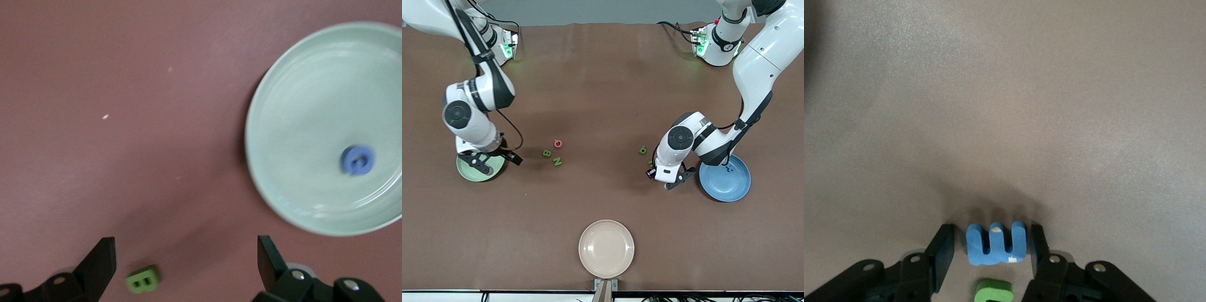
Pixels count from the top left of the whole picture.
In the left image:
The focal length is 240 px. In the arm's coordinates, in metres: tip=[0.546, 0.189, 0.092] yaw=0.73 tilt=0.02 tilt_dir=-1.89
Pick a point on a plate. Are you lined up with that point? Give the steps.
Plate: pixel (283, 112)
Where the gripper would land: (192, 196)
Gap right in the picture ≈ 0.092 m
Gap up in the picture ≈ 0.087 m
Picture right, in the arm's axes = (cos(yaw), sin(yaw)) = (cos(0.73), sin(0.73)) = (0.745, 0.667)
Picture up, in the arm's axes = (-sin(yaw), cos(yaw)) = (-0.667, 0.745)
Move = gap right × picture right + gap up × picture up = 0.092 × (0.745, 0.667) + 0.087 × (-0.667, 0.745) = (0.011, 0.126) m
Target = tip + move = (0.546, 0.189) + (0.011, 0.126) = (0.557, 0.315) m
Distance to move = √(0.011² + 0.126²) = 0.126 m
Lined up (within 0.02 m)? 0.126 ≥ 0.02, so no
